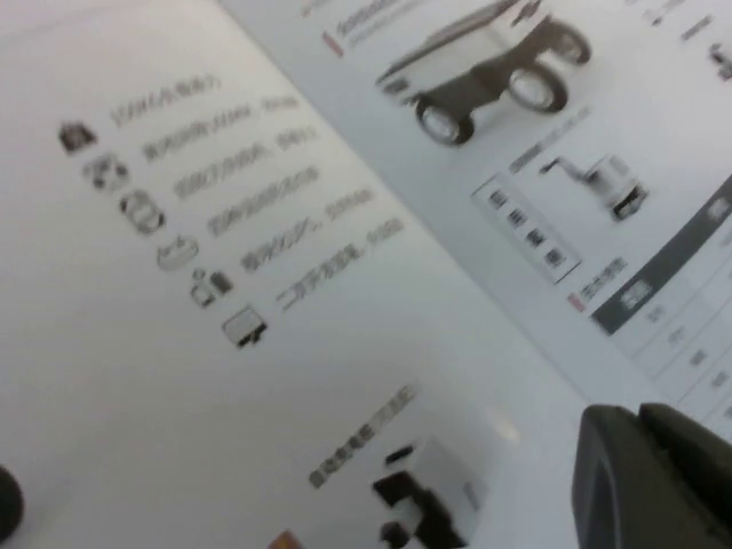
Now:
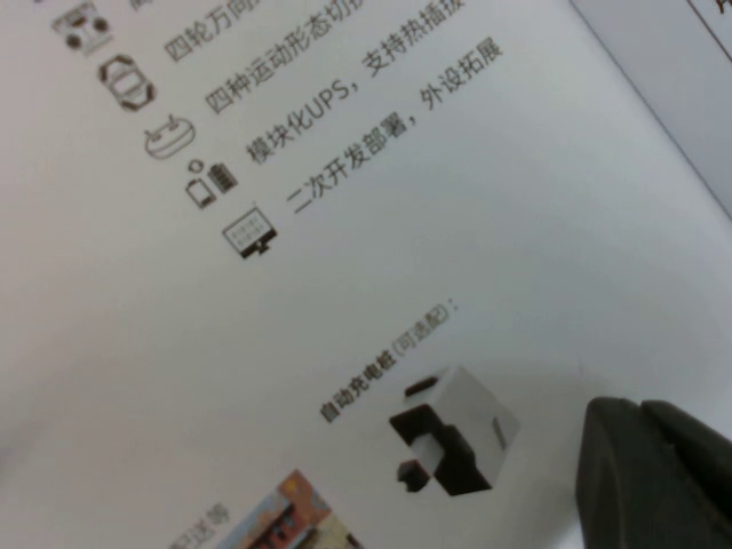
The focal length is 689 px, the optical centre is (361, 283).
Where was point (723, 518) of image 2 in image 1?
on the gripper
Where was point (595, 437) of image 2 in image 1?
on the gripper
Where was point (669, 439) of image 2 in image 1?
on the gripper
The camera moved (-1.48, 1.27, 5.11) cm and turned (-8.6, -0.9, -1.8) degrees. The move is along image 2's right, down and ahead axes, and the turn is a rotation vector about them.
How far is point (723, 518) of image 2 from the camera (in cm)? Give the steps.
Same point in image 1: it moves with the camera, so can't triangulate
Depth ~ 8.0 cm
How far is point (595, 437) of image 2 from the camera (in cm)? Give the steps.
Same point in image 1: it moves with the camera, so can't triangulate
Depth ~ 10.7 cm
